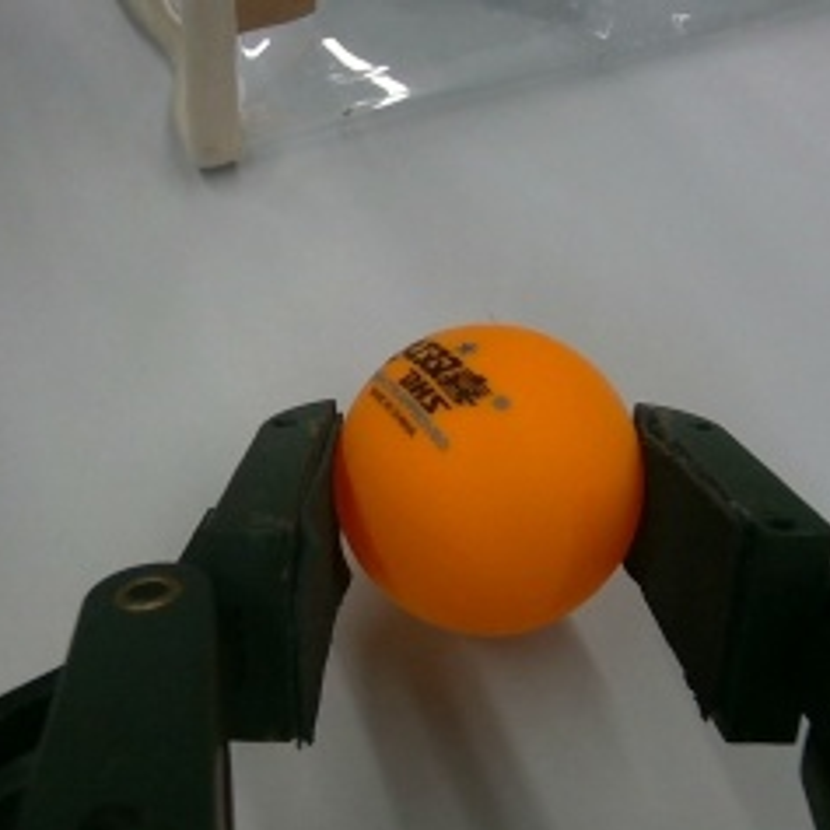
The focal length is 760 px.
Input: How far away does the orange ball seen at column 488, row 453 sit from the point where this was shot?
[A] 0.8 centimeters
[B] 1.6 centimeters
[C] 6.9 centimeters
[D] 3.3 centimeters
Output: C
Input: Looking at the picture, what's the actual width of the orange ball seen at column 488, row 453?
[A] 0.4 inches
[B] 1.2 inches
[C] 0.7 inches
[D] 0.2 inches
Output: B
